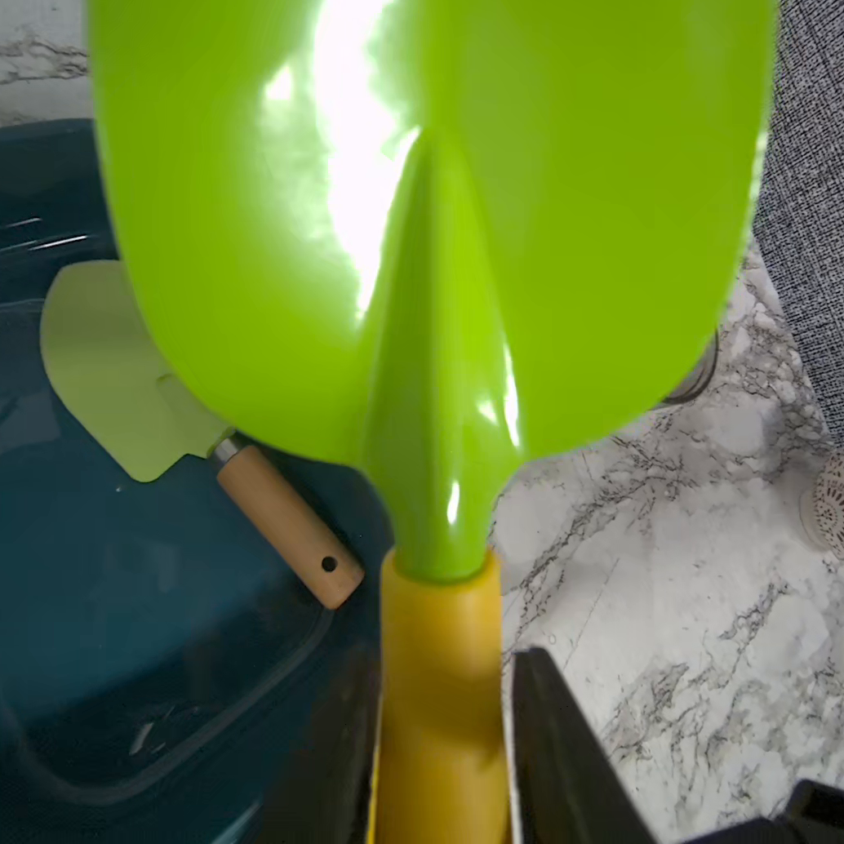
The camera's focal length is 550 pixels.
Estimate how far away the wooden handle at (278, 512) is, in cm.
23.7
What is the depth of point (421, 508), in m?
0.080
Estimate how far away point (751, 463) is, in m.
0.462
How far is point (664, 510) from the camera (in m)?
0.398
